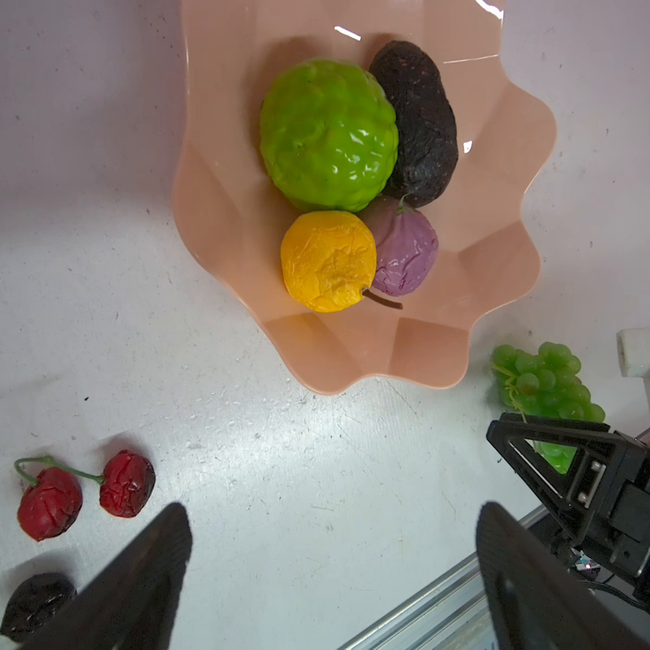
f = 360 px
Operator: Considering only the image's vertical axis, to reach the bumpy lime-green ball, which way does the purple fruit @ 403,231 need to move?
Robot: Up
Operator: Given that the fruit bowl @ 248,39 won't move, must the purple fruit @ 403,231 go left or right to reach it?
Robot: Left
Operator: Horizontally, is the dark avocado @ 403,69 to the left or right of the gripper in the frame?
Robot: Right
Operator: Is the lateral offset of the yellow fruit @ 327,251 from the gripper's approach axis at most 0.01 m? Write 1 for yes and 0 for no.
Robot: 0
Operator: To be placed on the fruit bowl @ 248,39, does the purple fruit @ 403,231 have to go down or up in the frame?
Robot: Up
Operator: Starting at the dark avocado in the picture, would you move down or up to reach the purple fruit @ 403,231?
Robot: Down
